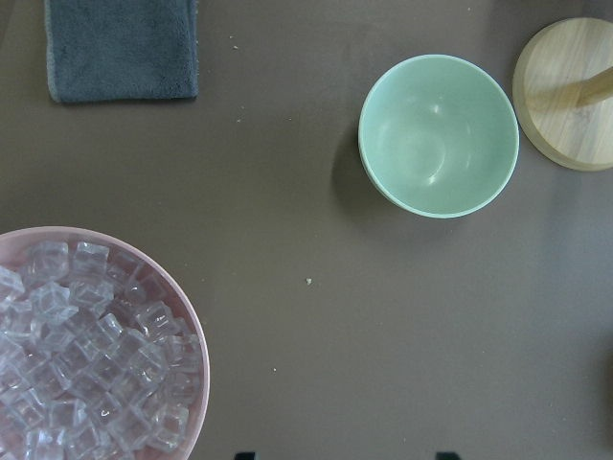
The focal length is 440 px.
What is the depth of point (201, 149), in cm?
39.3
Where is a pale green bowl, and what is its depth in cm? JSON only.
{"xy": [439, 133], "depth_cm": 40.3}
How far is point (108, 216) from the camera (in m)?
0.383
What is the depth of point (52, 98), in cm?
38.2
